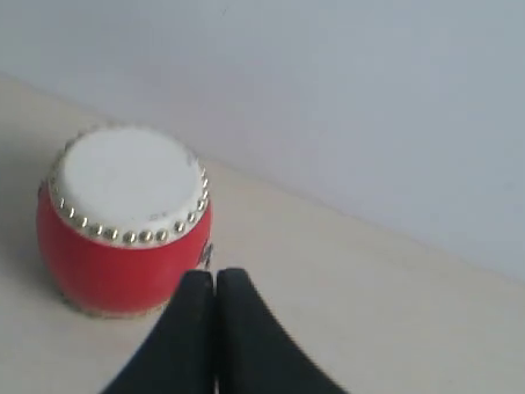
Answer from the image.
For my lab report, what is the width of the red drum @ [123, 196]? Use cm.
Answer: 13.0 cm
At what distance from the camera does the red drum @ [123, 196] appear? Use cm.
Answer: 41.4 cm
